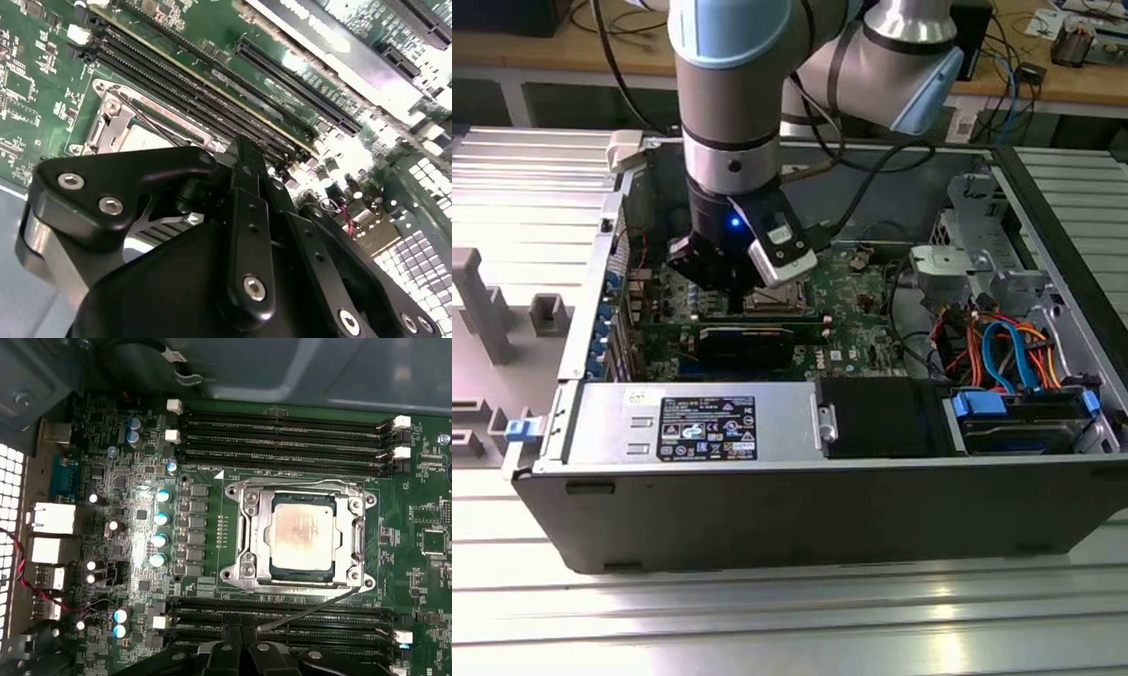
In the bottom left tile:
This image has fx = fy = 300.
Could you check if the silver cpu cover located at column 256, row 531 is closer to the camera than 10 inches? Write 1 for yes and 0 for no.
1

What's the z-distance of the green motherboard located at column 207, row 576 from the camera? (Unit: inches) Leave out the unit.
7.5

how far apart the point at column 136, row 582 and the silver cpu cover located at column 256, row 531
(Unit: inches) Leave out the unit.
3.3

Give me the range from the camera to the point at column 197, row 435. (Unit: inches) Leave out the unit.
7.9

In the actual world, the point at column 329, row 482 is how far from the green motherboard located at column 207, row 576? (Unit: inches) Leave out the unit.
4.1

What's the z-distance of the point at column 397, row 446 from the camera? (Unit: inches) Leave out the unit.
7.5

